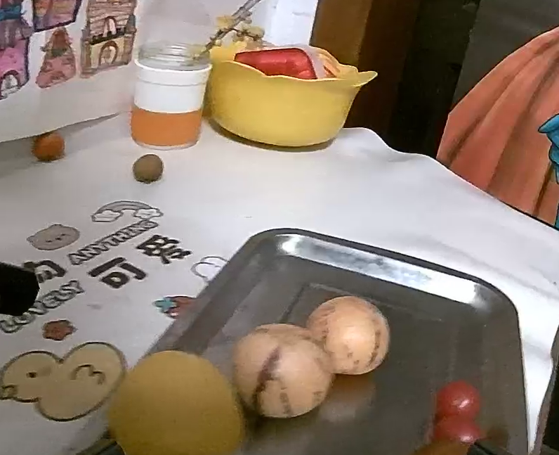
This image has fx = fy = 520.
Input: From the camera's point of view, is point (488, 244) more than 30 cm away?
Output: yes
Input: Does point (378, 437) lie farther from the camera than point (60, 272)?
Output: no
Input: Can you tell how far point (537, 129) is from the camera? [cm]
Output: Maybe 80.5 cm.
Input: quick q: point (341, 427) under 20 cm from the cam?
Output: no
